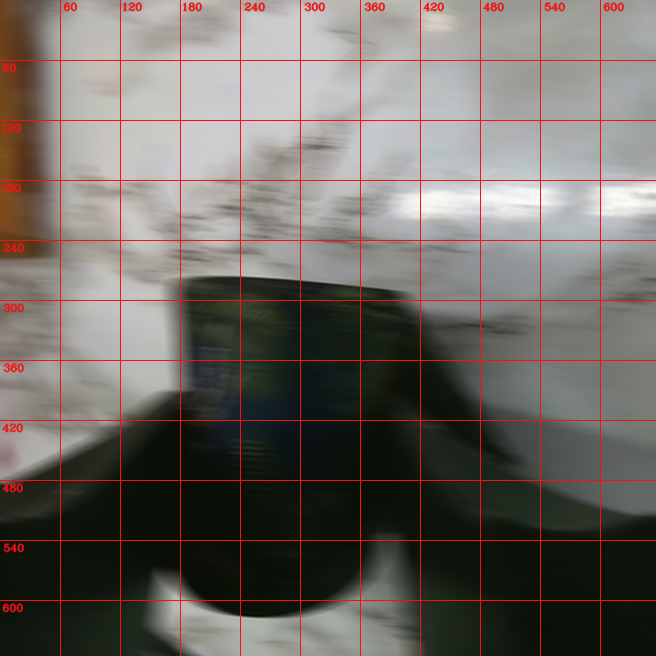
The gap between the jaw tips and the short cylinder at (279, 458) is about 33 millimetres.
